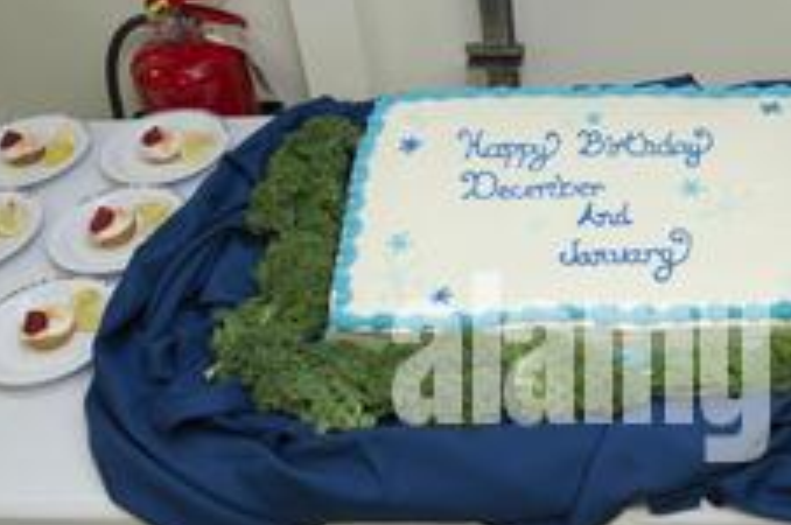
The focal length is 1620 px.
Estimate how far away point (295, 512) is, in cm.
163.4
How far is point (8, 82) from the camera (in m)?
2.340
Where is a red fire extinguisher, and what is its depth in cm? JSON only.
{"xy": [187, 57], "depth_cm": 213.2}
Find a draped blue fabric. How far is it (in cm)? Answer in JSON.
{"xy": [516, 470], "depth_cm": 161.0}
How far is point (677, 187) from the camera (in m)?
1.846
